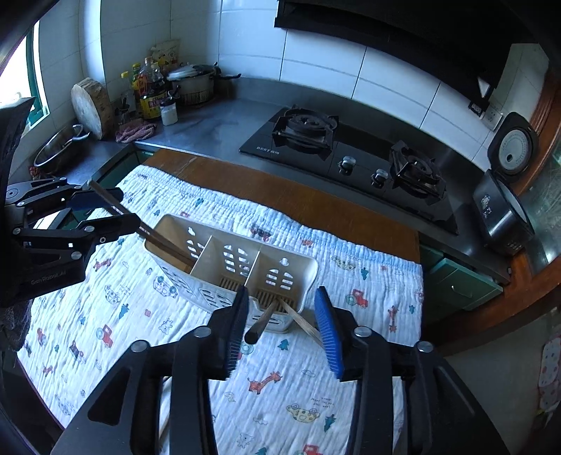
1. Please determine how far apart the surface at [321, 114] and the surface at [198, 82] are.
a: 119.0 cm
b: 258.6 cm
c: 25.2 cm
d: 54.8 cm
d
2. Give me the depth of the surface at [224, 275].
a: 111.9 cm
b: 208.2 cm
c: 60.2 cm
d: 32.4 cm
d
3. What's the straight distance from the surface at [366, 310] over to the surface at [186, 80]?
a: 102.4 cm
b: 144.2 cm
a
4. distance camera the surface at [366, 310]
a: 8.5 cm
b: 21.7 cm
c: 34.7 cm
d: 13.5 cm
c
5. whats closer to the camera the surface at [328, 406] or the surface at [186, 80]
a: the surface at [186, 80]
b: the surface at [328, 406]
b
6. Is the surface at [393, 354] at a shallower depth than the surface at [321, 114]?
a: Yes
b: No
a
